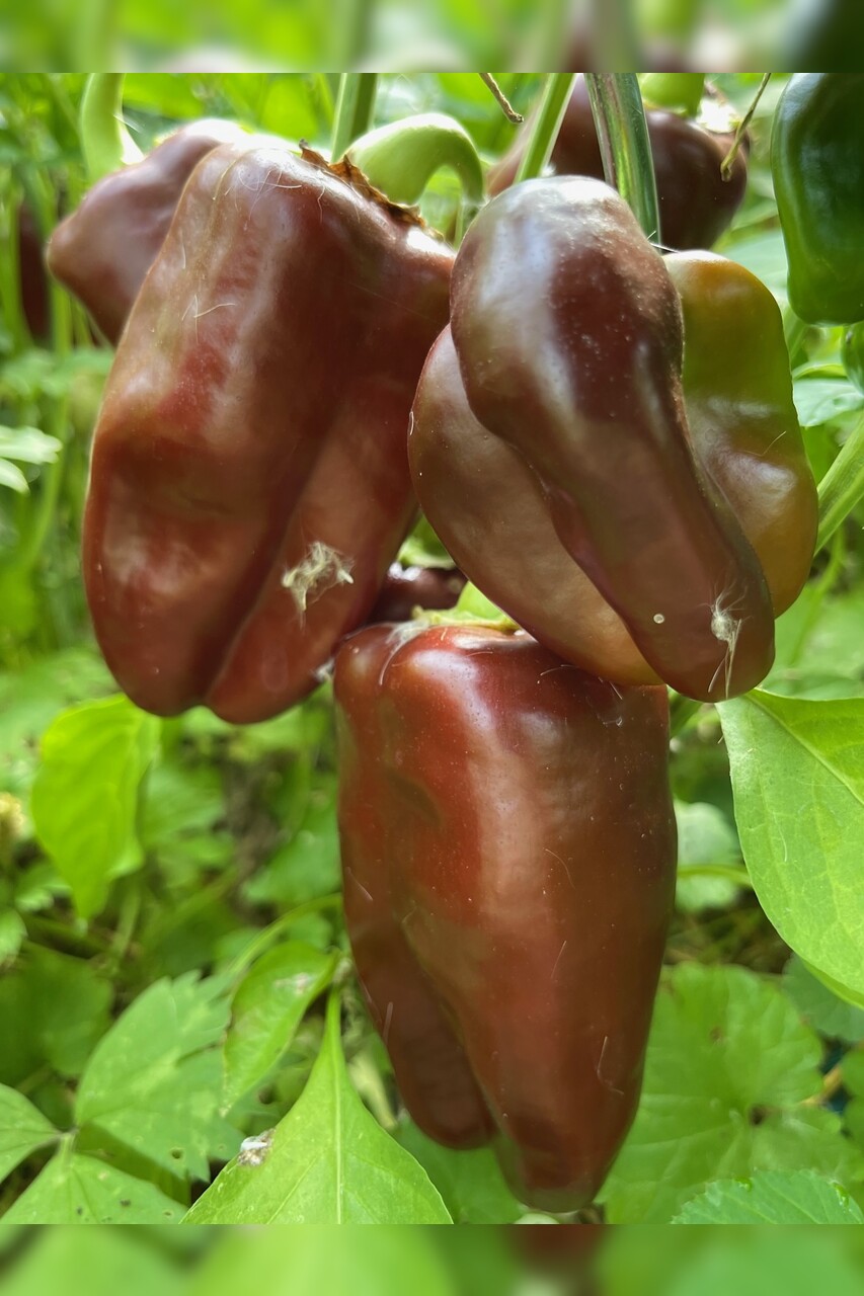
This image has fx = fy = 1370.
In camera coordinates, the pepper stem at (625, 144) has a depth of 22.2 centimeters.
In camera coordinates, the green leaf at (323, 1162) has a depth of 26.9 centimeters.
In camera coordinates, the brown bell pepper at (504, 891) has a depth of 24.3 centimeters.
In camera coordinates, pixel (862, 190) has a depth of 24.0 centimeters.
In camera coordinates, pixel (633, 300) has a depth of 18.9 centimeters.
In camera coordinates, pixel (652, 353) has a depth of 18.9 centimeters.
